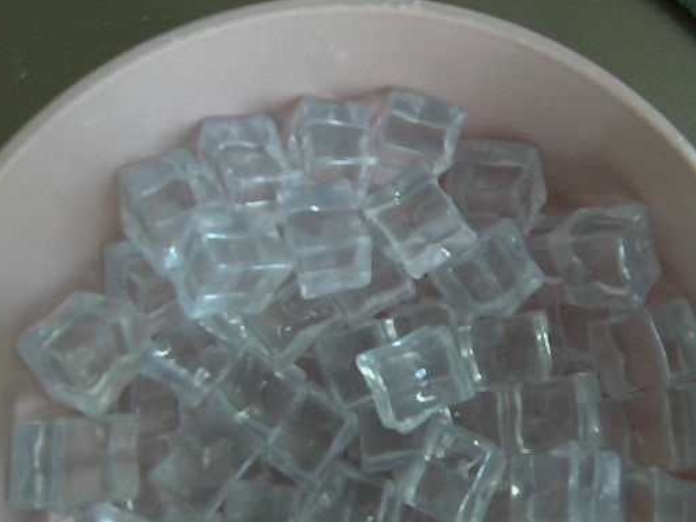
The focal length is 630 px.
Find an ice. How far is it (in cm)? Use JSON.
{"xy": [82, 351], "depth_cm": 16.6}
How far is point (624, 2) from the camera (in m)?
0.25
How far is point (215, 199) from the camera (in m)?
0.17
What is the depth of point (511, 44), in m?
0.15
